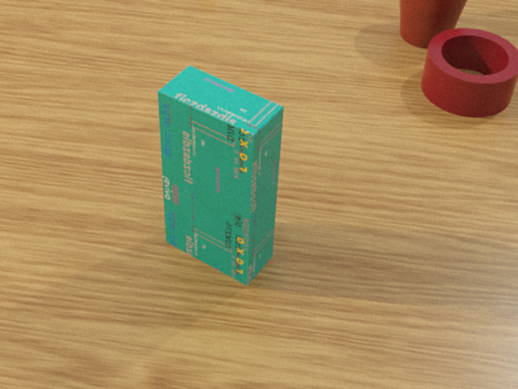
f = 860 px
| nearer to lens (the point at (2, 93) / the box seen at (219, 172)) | box seen at (219, 172) |
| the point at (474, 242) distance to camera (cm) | 82.7 |
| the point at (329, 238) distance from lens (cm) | 82.3 |
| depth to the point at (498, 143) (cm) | 93.2 |
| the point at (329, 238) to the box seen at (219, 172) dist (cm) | 16.9 |
